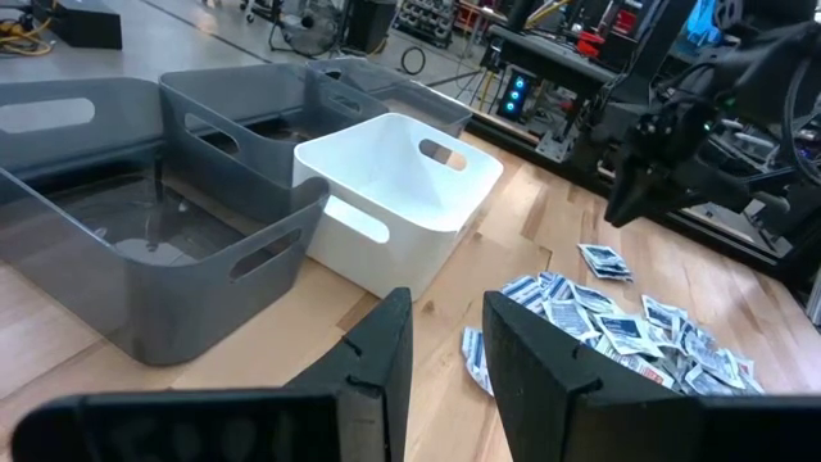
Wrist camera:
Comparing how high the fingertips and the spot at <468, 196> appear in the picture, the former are lower.
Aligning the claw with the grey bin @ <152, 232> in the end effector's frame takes 224 millimeters left and 61 millimeters down.
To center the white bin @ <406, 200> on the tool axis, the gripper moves 21 millimeters left and 75 millimeters down.
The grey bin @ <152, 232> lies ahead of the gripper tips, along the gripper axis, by 218 millimeters.
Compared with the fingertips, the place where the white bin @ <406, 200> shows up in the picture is higher.
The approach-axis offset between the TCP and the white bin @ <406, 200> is 365 millimeters.
